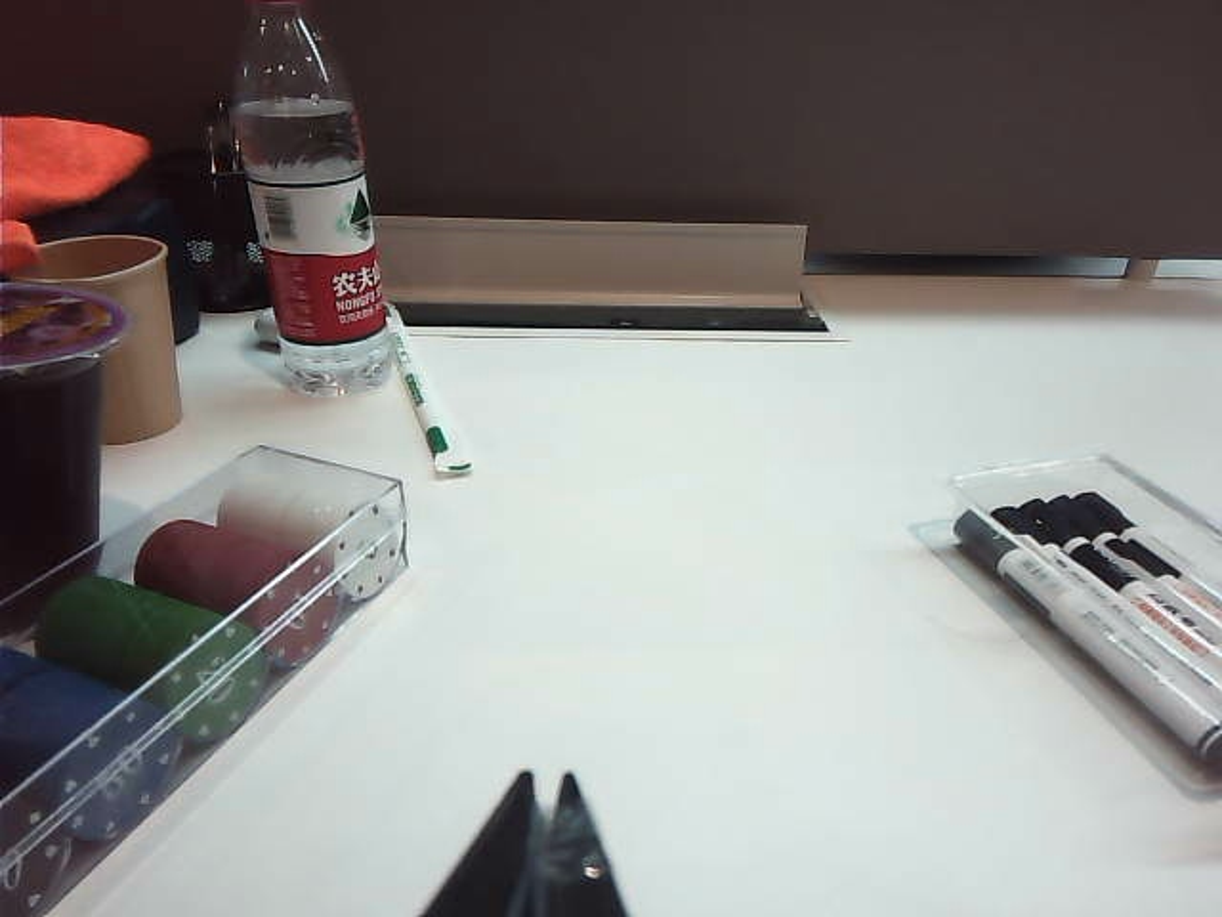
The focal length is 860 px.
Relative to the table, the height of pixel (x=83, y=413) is 3.0 in.
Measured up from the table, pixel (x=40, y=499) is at 2.0 in.
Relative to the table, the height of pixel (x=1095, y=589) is 0.6 in.
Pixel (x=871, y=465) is 0.0 in above the table.
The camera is 9.0 in above the table.
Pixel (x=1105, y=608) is 0.7 in above the table.
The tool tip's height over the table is 5.8 in.
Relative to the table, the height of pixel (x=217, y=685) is 0.9 in.
